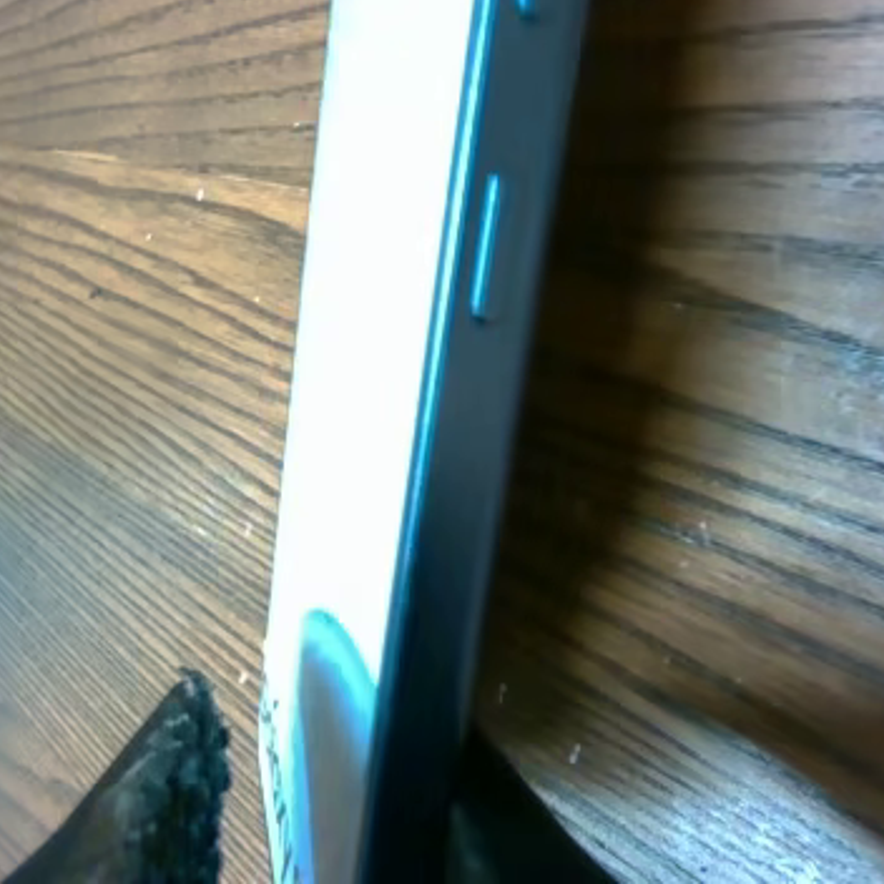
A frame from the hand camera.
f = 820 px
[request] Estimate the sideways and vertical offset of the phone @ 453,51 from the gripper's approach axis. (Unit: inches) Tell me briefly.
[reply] You'd move 0.4 inches right and 2.8 inches up.
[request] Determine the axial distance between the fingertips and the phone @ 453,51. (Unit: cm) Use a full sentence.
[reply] The remaining forward travel before the fingers are even with the phone @ 453,51 is 0.7 centimeters.
